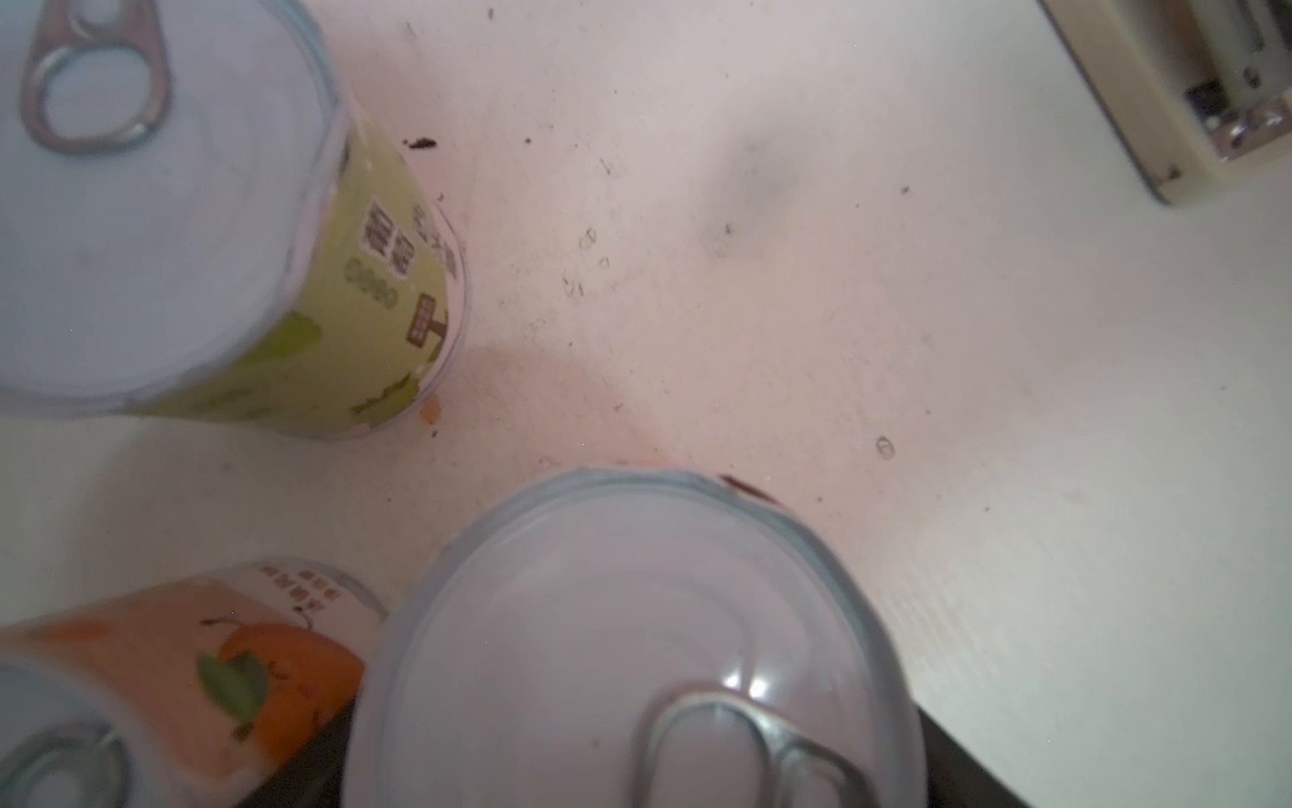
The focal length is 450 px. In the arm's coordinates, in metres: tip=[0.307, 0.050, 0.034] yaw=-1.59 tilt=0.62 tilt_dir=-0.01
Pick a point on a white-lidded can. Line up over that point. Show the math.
White-lidded can: pixel (235, 273)
Where the gripper would land: (616, 622)
Error right in the picture: about -0.056 m
Error up in the picture: about 0.064 m
Picture right, in the arm's axes = (cos(yaw), sin(yaw)) = (cos(-1.59), sin(-1.59)) = (-0.019, -1.000)
Picture up, in the arm's axes = (-sin(yaw), cos(yaw)) = (1.000, -0.019)
Move = error right * picture right + error up * picture up = -0.056 * (-0.019, -1.000) + 0.064 * (1.000, -0.019) = (0.065, 0.055) m
New position = tip + move = (0.307, 0.050) + (0.065, 0.055) = (0.372, 0.105) m
Length of the move = sqrt(0.065^2 + 0.055^2) = 0.085 m
Lined up already (within 0.02 m)? 0.085 >= 0.02, so no
